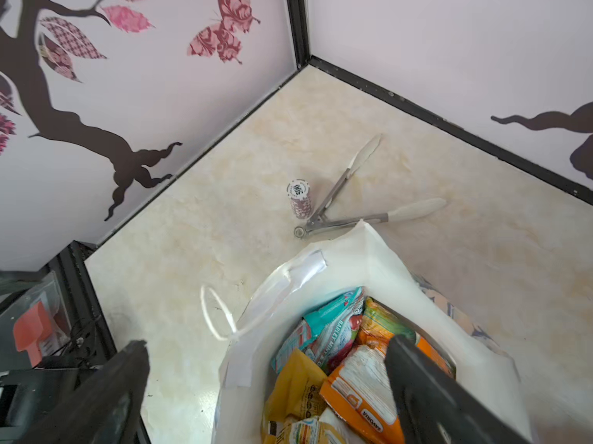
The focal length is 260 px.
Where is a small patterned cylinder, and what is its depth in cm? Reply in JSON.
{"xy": [299, 187], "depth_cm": 44.5}
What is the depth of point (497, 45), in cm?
39.7
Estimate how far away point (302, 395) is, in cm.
26.0
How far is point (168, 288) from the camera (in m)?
0.494
